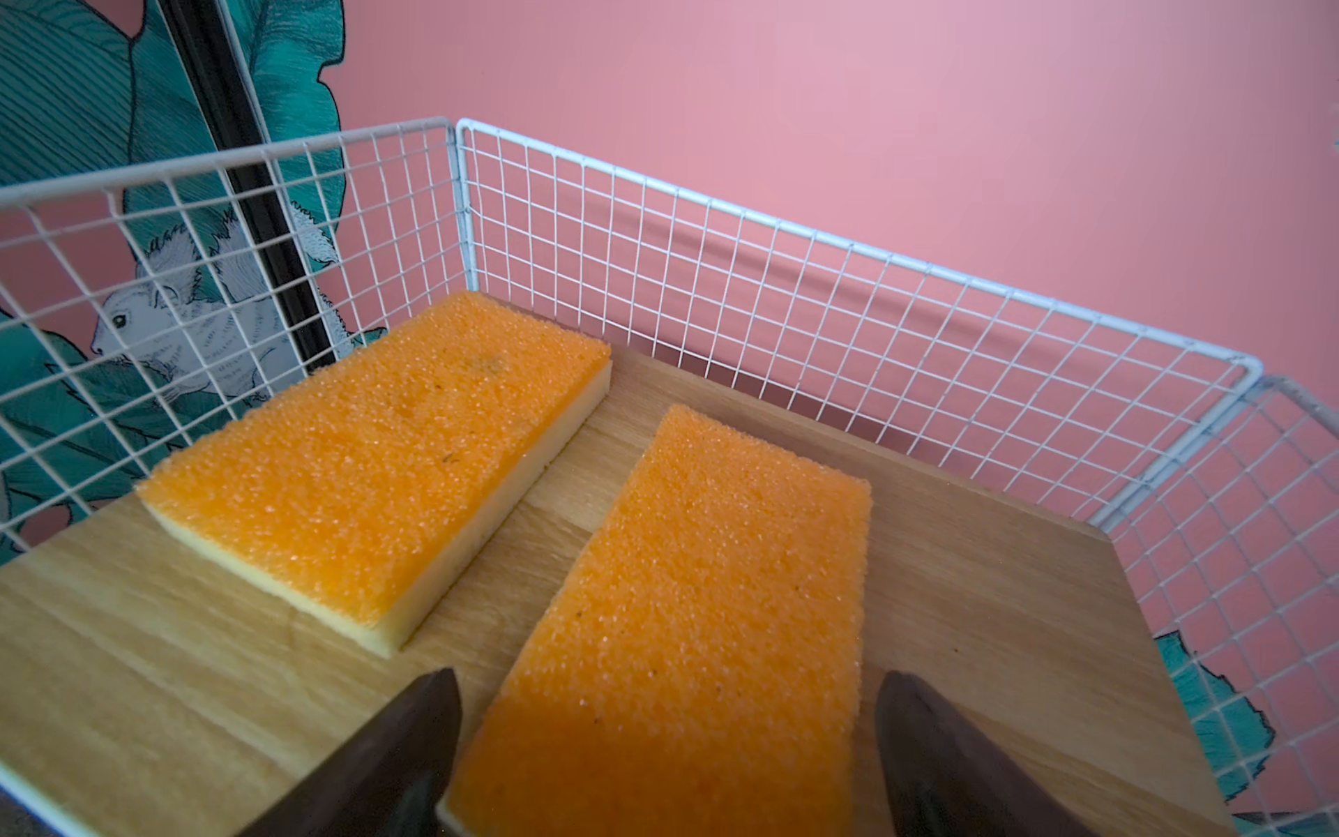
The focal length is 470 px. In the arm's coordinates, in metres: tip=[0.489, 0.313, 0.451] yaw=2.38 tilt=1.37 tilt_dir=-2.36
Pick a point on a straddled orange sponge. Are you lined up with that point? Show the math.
Straddled orange sponge: at (346, 495)
Going straight down, the gripper lands at: (658, 702)
Error right in the picture ≈ -0.077 m
Error up in the picture ≈ 0.039 m
Picture right, in the arm's axes = (cos(yaw), sin(yaw)) = (cos(2.38), sin(2.38)) = (-0.724, 0.690)
Picture up, in the arm's axes = (-sin(yaw), cos(yaw)) = (-0.690, -0.724)
Move = error right · picture right + error up · picture up = -0.077 · (-0.724, 0.690) + 0.039 · (-0.690, -0.724) = (0.029, -0.081) m
Goal = tip + move = (0.489, 0.313) + (0.029, -0.081) = (0.518, 0.232) m
Distance to move = √(0.029² + (-0.081)²) = 0.086 m
Lined up (within 0.02 m)? 0.086 ≥ 0.02, so no
